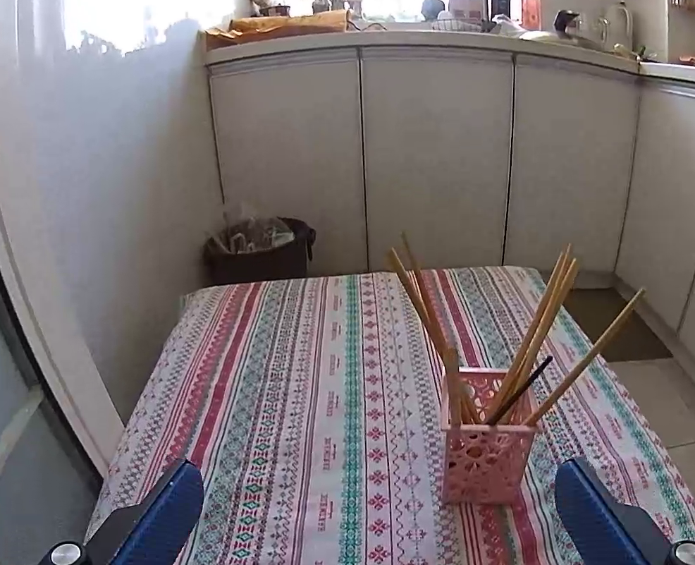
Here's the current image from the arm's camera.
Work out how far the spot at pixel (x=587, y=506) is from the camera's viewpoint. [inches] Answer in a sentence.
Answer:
Looking through the camera, the spot at pixel (x=587, y=506) is about 3.1 in away.
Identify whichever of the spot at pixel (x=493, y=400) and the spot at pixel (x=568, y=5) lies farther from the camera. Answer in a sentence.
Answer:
Seen from the camera, of the spot at pixel (x=493, y=400) and the spot at pixel (x=568, y=5) the further one is the spot at pixel (x=568, y=5).
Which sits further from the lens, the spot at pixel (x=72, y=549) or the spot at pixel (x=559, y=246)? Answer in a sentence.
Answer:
Of the spot at pixel (x=559, y=246) and the spot at pixel (x=72, y=549), the more distant from the viewpoint is the spot at pixel (x=559, y=246).
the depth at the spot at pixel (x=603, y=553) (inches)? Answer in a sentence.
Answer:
From the lens, the spot at pixel (x=603, y=553) is about 2.6 in away.
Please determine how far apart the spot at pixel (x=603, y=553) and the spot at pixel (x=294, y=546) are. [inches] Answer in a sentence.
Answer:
Taking depth into account, the spot at pixel (x=603, y=553) and the spot at pixel (x=294, y=546) are 12.0 in apart.
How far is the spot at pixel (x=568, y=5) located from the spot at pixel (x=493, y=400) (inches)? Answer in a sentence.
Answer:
The spot at pixel (x=568, y=5) and the spot at pixel (x=493, y=400) sit about 66.3 in from each other.
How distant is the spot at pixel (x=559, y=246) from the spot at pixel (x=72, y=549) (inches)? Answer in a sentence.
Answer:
distance from the spot at pixel (x=72, y=549) to the spot at pixel (x=559, y=246) is roughly 52.8 in
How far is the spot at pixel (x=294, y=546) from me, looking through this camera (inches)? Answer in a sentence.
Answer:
The picture puts the spot at pixel (x=294, y=546) at a depth of 12.1 in.
